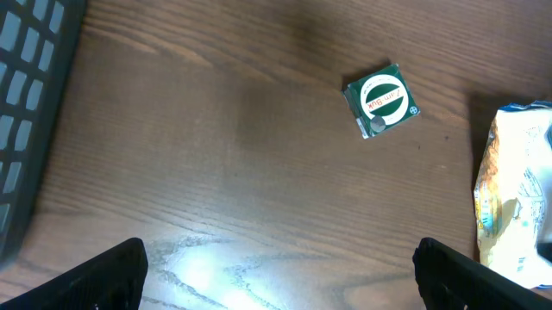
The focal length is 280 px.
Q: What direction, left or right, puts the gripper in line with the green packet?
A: right
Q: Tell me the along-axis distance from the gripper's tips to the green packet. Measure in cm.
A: 23 cm
